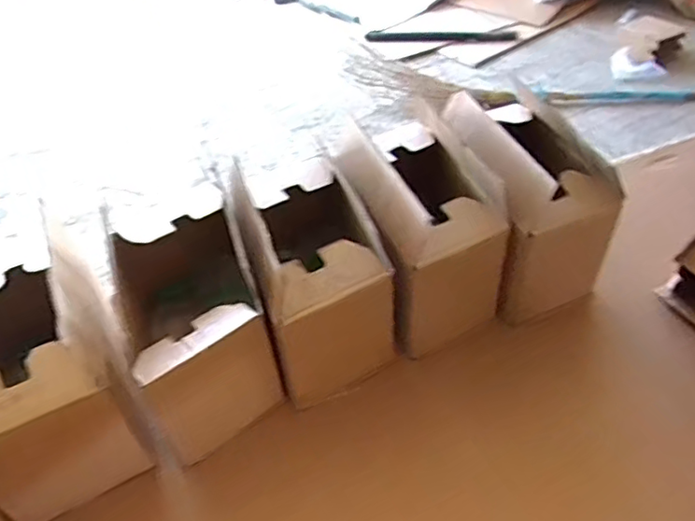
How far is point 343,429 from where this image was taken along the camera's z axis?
71.7 centimetres

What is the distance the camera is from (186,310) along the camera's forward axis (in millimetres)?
731

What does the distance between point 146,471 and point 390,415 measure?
282mm

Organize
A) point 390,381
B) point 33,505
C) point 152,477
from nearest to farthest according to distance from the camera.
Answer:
point 33,505, point 152,477, point 390,381

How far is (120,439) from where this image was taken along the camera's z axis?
0.60 m

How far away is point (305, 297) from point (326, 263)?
0.05 metres

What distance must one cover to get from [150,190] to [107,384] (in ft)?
6.28

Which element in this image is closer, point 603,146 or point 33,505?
point 33,505

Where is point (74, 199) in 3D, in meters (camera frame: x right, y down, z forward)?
(-1.043, -0.234, 2.323)

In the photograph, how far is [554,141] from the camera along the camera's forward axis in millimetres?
754

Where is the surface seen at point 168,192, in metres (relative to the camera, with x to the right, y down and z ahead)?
(-0.673, -0.256, 2.275)

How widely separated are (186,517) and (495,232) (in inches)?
18.12

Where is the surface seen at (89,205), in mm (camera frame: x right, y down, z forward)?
(-955, -203, 2248)

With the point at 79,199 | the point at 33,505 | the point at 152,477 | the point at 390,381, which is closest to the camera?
the point at 33,505

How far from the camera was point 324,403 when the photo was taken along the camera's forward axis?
2.287ft

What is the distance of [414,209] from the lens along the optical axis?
59.4cm

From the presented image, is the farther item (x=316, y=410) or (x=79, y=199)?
(x=79, y=199)

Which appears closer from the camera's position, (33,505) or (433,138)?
(33,505)

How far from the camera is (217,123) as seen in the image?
8.032 ft

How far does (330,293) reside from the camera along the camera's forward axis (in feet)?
1.95

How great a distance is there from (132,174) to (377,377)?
2029 millimetres

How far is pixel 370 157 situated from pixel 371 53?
2.32 m

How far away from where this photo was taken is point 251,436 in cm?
67.7
